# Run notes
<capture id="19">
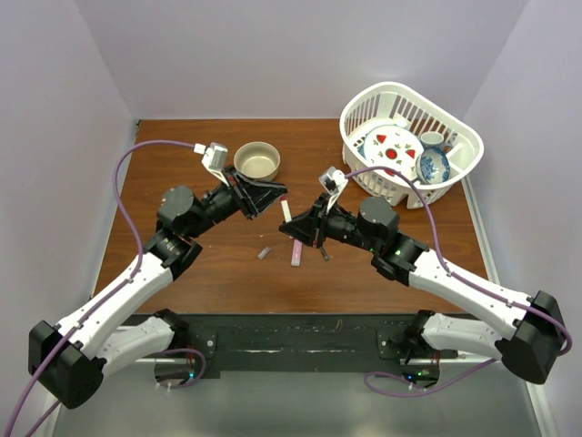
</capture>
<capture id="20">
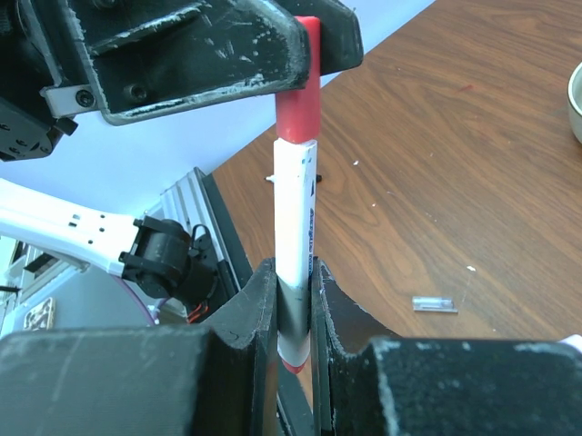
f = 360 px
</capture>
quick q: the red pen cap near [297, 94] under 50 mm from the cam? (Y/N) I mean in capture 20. N
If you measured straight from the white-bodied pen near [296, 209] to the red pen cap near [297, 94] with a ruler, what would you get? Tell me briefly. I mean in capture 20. roughly 33 mm
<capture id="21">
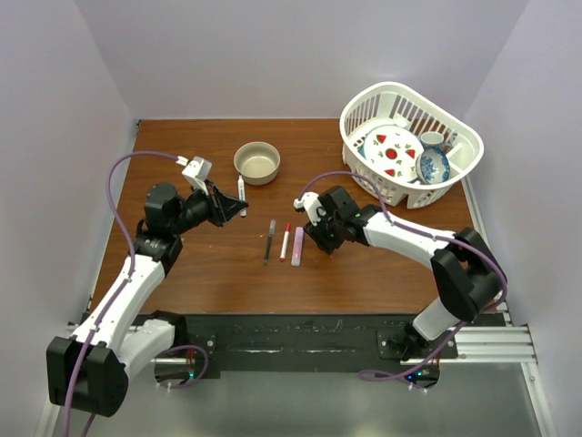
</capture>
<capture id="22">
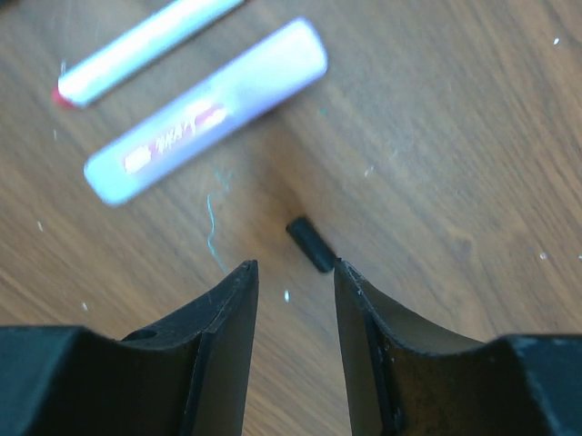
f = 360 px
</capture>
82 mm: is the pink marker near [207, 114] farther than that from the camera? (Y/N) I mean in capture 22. Y
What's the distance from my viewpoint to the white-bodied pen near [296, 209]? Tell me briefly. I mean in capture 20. 107 mm.
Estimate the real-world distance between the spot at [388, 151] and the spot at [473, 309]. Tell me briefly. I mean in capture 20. roughly 256 mm
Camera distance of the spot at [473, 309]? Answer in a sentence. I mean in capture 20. Its depth is about 358 mm.
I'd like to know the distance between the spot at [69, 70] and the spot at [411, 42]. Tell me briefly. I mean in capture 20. Estimated: 635 mm.
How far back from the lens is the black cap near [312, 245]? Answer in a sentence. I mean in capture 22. The camera is 180 mm from the black cap near [312, 245].
